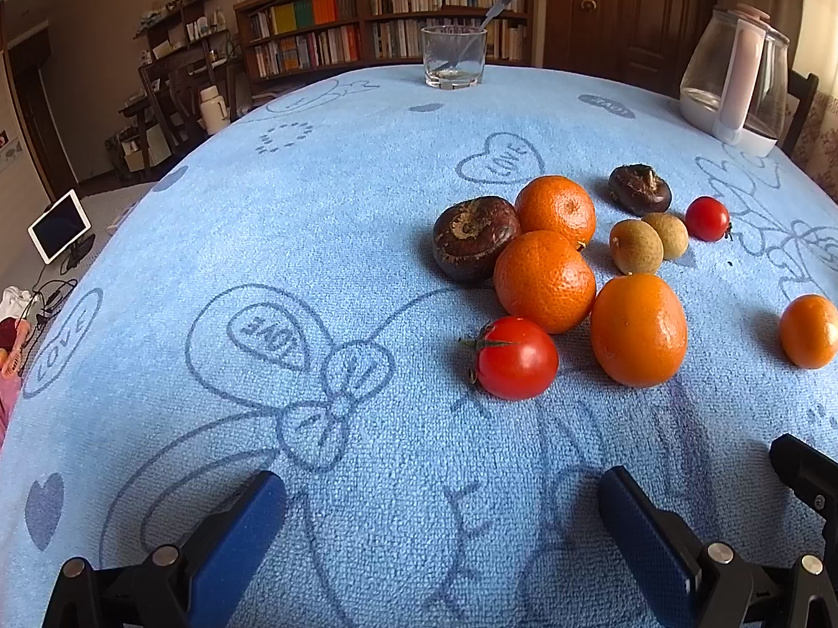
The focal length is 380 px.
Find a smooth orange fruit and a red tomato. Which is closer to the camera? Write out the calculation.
Smooth orange fruit: pixel (544, 283), depth ≈ 12.4 cm
Red tomato: pixel (706, 219), depth ≈ 17.5 cm
Depths: 12.4 < 17.5
Closer to the camera: smooth orange fruit
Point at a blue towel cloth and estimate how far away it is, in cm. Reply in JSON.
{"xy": [270, 314], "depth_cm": 15.3}
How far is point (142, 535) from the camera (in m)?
0.093
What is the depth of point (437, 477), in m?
0.111
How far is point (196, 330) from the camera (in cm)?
14.7
